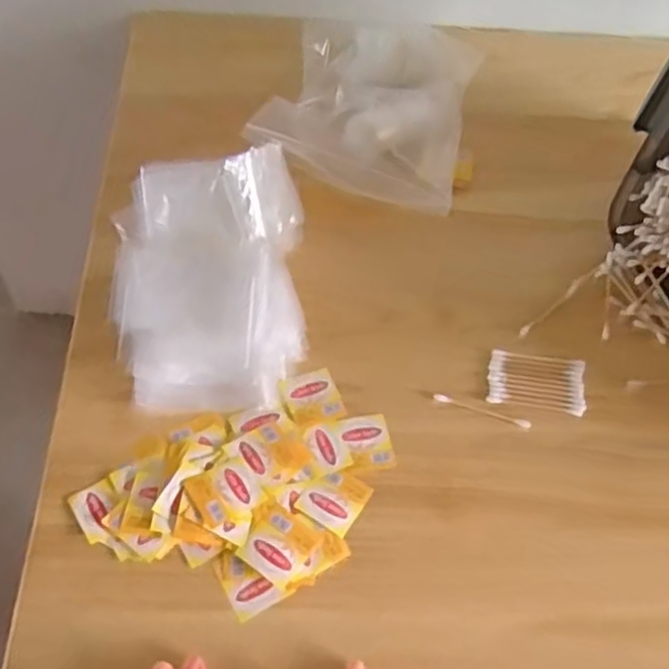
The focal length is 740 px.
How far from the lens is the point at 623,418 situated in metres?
0.547

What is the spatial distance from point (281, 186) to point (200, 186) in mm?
66

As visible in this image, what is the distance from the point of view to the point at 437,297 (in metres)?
0.598

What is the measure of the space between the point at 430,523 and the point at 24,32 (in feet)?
2.331

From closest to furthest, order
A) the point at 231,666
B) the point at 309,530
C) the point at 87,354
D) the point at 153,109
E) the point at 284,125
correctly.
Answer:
the point at 231,666 → the point at 309,530 → the point at 87,354 → the point at 284,125 → the point at 153,109

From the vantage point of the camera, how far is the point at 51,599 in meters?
0.446

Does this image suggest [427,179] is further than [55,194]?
No

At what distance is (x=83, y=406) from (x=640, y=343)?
0.428 meters

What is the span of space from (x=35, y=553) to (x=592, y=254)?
481 millimetres

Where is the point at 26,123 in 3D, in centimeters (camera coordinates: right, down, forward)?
(-37.7, -25.8, 91.3)

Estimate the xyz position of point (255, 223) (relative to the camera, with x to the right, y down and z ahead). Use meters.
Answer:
(-0.062, -0.086, 0.580)

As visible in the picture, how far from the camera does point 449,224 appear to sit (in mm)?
628

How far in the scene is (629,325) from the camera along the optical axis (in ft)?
1.935

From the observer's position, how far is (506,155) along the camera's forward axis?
681mm

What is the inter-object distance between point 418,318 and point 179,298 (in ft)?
0.611

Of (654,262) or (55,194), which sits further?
(55,194)

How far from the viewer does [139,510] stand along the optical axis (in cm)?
48.1

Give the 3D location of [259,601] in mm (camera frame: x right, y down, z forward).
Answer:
(-46, 165, 457)

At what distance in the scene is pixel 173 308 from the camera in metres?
0.535

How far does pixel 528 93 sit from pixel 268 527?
50.2 centimetres

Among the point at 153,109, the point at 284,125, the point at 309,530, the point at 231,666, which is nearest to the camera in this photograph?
the point at 231,666

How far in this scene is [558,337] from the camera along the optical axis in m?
0.583
